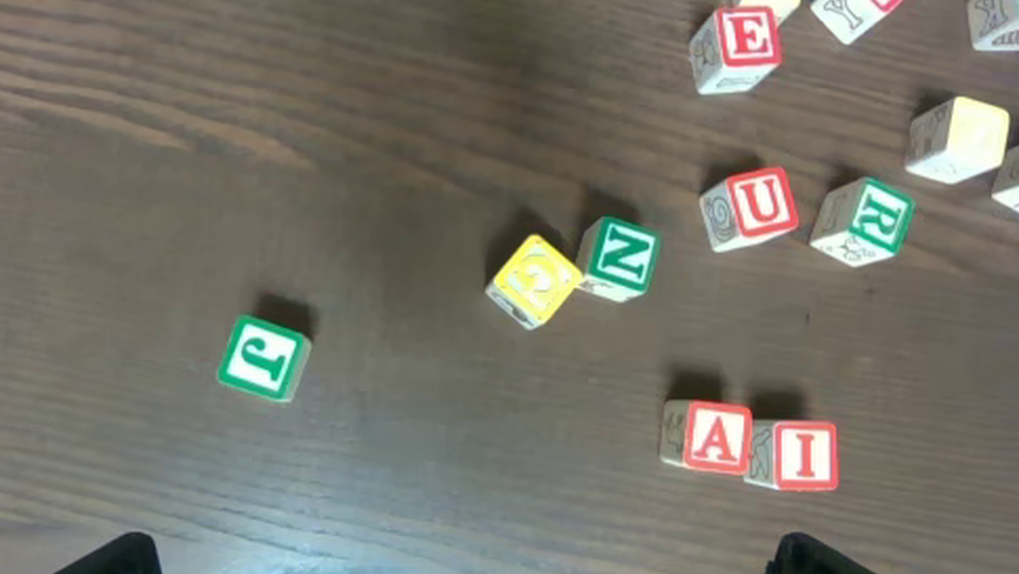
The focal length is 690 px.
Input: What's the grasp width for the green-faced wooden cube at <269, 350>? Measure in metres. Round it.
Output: Roughly 0.03 metres.
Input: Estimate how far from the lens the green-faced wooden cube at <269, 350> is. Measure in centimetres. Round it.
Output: Roughly 29 centimetres.
